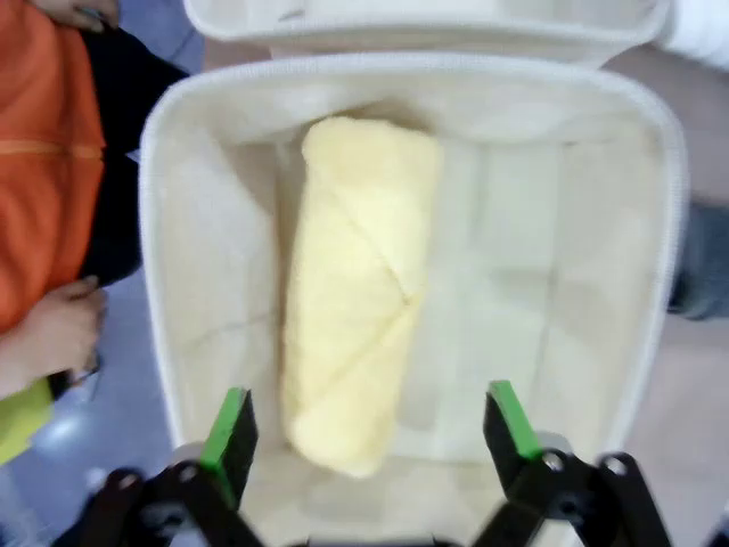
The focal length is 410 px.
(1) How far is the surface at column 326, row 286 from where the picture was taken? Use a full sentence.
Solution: Measured from the camera, the surface at column 326, row 286 is 22.4 centimetres away.
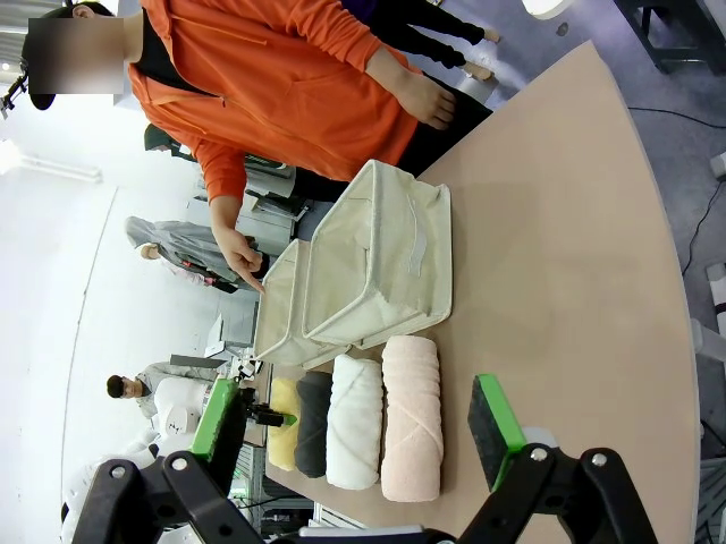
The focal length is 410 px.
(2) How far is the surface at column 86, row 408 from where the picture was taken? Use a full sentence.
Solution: Measured from the camera, the surface at column 86, row 408 is 394.8 centimetres away.
